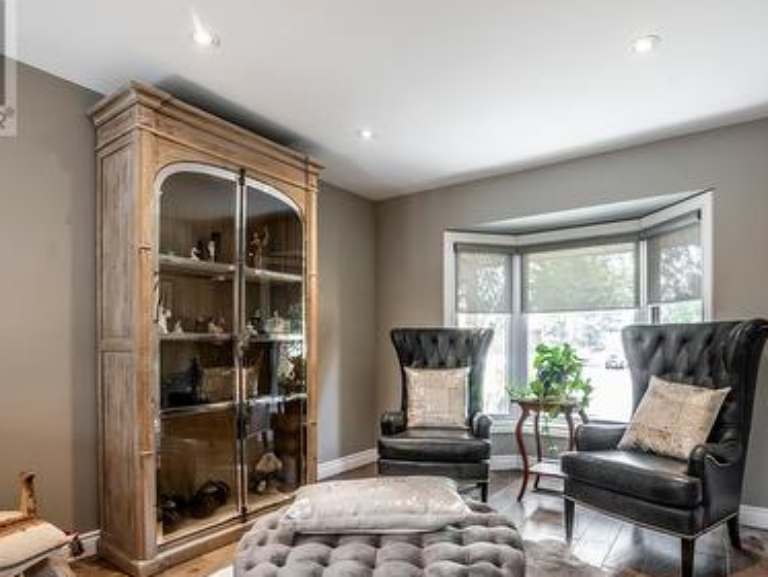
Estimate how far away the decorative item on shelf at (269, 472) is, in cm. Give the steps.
Opposite edges: (267, 452), (267, 492)
True size: about 26.8 cm
Size in pixels = 492 - 452 = 40 px
Focal length: about 490 px
Depth = focal length * true size / size in pixels = 490 * 26.8 / 40 = 328.3 cm
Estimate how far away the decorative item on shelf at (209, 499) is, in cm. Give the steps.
Opposite edges: (225, 482), (191, 516)
True size: about 28.4 cm
Size in pixels = sqrt((225 - 191)^2 + (516 - 482)^2) = 48 px
Depth = focal length * true size / size in pixels = 490 * 28.4 / 48 = 289.9 cm
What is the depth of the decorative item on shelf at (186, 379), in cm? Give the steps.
Opposite edges: (192, 358), (192, 405)
True size: about 26.6 cm
Size in pixels = 405 - 358 = 47 px
Depth = focal length * true size / size in pixels = 490 * 26.6 / 47 = 277.3 cm
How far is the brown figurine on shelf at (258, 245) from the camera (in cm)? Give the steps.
Opposite edges: (261, 227), (257, 268)
True size: about 26.2 cm
Size in pixels = sqrt((261 - 257)^2 + (268 - 227)^2) = 41 px
Depth = focal length * true size / size in pixels = 490 * 26.2 / 41 = 313.1 cm
